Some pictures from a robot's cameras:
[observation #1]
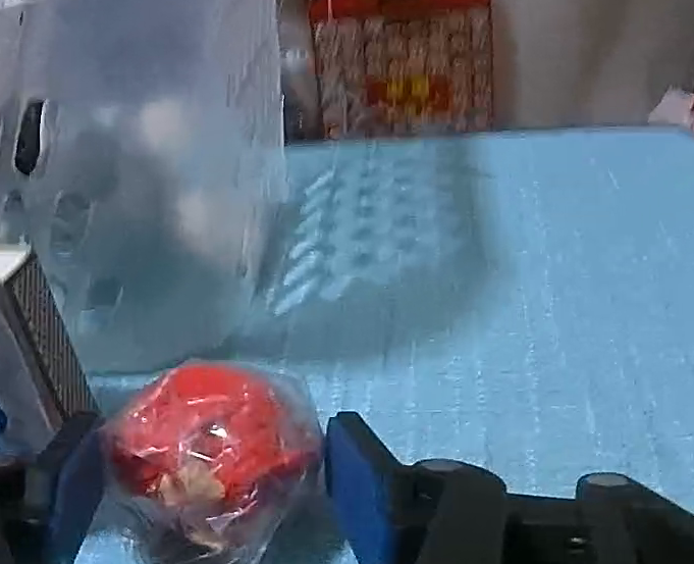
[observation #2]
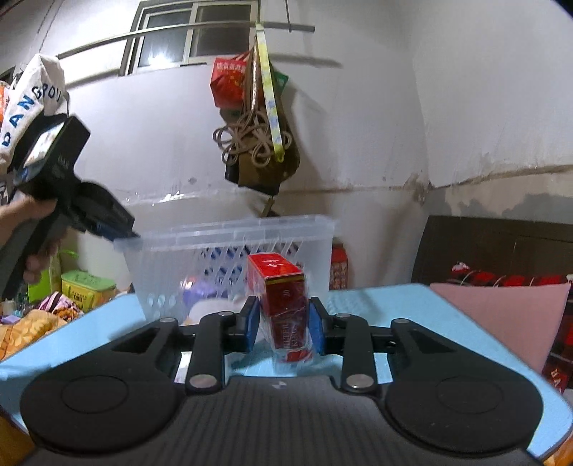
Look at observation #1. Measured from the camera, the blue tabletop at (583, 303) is 210 millimetres away.
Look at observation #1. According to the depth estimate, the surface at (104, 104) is 167 millimetres from the camera.
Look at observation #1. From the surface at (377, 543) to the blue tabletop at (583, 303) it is 132 millimetres.
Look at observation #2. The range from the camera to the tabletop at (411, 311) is 306 millimetres.
